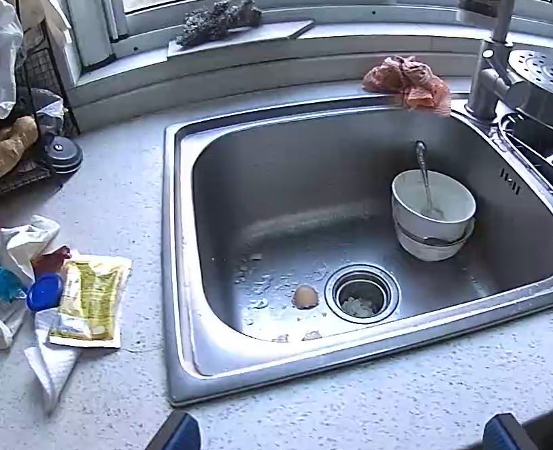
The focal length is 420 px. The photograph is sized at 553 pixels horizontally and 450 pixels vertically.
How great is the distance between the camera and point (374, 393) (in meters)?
0.266

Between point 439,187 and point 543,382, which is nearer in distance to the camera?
point 543,382

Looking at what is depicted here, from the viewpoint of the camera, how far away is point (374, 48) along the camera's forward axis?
2.039ft

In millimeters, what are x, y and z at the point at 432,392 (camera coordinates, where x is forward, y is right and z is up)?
(261, 110, -117)

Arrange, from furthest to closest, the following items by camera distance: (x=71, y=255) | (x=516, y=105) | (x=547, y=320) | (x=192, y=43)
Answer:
(x=192, y=43)
(x=516, y=105)
(x=71, y=255)
(x=547, y=320)

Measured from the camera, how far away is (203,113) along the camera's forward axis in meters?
0.592

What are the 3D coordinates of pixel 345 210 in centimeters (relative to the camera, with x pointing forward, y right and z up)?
(67.5, 11.1, 2.5)

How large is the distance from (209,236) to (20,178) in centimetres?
27.6

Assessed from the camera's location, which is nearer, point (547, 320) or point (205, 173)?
point (547, 320)

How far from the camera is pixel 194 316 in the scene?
335mm

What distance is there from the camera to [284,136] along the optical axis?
1.906 feet

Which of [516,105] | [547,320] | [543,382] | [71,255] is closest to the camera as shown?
[543,382]

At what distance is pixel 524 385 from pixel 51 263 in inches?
17.52

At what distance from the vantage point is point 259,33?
599 mm

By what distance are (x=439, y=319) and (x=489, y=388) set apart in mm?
68

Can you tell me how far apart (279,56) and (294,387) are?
50.0 cm

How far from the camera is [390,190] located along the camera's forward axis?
0.668m

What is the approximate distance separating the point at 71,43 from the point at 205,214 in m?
0.367

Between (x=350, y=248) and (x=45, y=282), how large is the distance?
17.31 inches

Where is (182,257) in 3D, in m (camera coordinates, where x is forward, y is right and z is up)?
(0.385, -0.089, -0.029)

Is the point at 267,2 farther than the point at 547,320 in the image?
Yes

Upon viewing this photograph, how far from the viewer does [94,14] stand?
0.552 metres

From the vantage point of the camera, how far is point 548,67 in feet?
1.858
